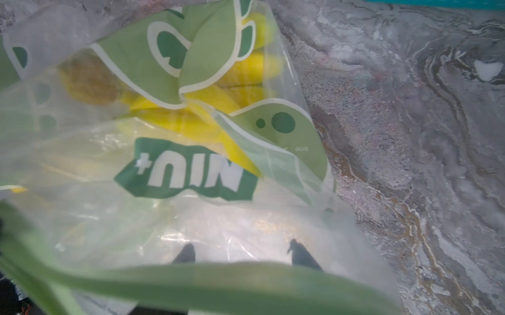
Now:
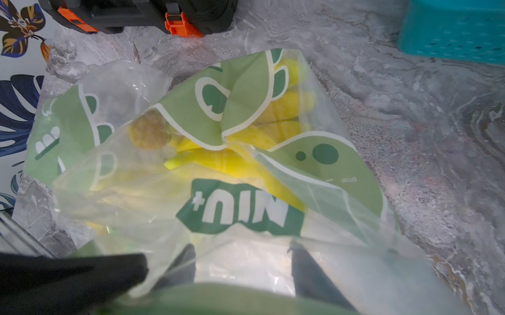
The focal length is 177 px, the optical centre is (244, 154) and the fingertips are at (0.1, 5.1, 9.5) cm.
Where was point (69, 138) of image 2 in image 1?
out of view
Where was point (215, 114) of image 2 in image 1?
[173, 68]
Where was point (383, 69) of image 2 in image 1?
[345, 20]
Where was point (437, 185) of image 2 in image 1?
[395, 131]
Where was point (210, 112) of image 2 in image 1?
[167, 66]
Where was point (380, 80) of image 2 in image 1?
[343, 31]
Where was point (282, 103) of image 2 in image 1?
[247, 64]
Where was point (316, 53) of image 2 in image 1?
[280, 6]
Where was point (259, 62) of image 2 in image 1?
[225, 12]
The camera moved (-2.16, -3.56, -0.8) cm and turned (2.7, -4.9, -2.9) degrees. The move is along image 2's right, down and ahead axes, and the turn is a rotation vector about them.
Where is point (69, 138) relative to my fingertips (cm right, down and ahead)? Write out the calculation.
In image 1: out of view, so can't triangulate
Estimated depth ≈ 22.1 cm
Right of the camera ≈ -21.9 cm
Down from the camera ≈ -1.8 cm
From the fingertips = (right, down, depth) - fingertips = (-21.9, -1.8, 22.1) - (0.1, 5.1, 9.5) = (-22.0, -6.9, 12.6) cm
Between the fingers? no
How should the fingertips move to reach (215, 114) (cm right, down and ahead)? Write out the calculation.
In image 1: (173, 68)
Lens distortion: small, but non-square pixels can throw off triangulation
Estimated depth ≈ 20.4 cm
Right of the camera ≈ -3.4 cm
Down from the camera ≈ -4.3 cm
From the fingertips = (right, down, depth) - fingertips = (-3.4, -4.3, 20.4) - (0.1, 5.1, 9.5) = (-3.5, -9.4, 10.9) cm
Between the fingers? no
